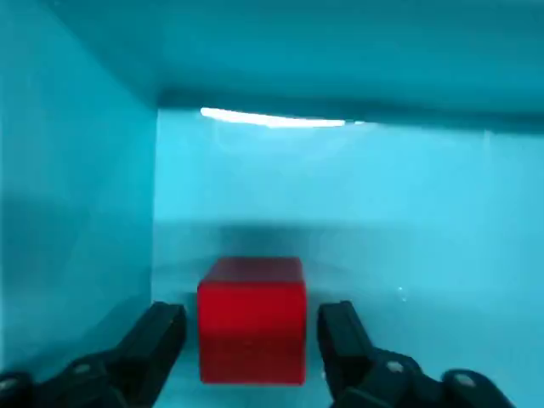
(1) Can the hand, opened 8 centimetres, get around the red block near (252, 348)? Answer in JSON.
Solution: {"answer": true}
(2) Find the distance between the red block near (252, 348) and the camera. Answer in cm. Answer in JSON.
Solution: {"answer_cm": 14.8}
